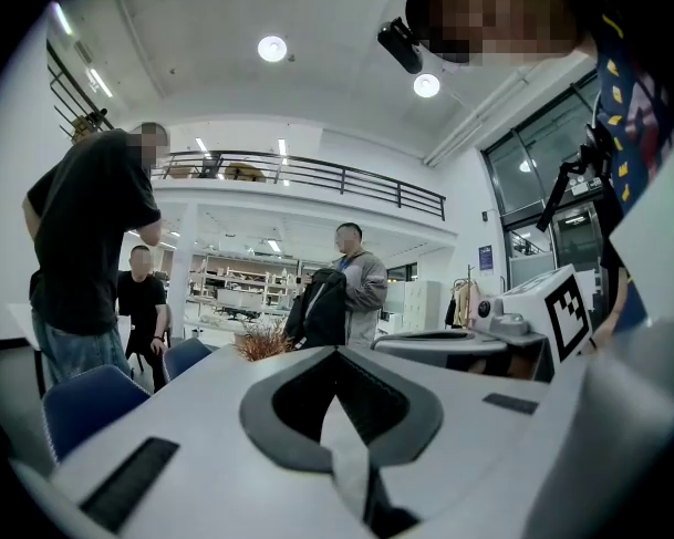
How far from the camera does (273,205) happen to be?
8.202ft

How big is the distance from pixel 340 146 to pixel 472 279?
3.817 metres

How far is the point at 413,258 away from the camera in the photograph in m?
4.670

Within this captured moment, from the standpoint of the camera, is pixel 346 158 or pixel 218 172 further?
pixel 346 158

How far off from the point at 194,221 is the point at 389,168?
4039 millimetres

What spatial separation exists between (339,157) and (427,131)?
2.582 metres

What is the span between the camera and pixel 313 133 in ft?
11.131

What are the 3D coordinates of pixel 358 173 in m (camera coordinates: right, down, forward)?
(0.430, -1.953, 3.101)

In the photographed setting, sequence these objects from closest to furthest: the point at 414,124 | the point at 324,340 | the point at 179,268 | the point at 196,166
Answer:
the point at 324,340, the point at 179,268, the point at 196,166, the point at 414,124

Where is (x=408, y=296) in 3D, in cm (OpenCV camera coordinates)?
(187.5, 69.4, 414.9)

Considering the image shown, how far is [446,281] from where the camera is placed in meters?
3.473

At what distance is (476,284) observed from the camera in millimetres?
2368

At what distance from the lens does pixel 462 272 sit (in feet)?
10.097

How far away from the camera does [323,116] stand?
293.3 cm

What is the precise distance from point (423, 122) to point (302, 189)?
374.3 centimetres

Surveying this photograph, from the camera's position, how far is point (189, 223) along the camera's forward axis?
2167mm

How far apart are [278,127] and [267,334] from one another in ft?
15.520

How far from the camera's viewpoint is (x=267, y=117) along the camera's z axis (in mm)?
2806

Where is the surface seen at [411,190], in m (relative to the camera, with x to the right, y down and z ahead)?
(1.655, -1.751, 3.360)

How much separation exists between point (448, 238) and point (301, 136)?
14.079ft

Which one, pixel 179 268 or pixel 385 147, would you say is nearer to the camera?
pixel 179 268

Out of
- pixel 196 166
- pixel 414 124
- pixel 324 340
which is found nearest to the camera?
pixel 324 340

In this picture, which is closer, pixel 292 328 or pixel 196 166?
pixel 292 328
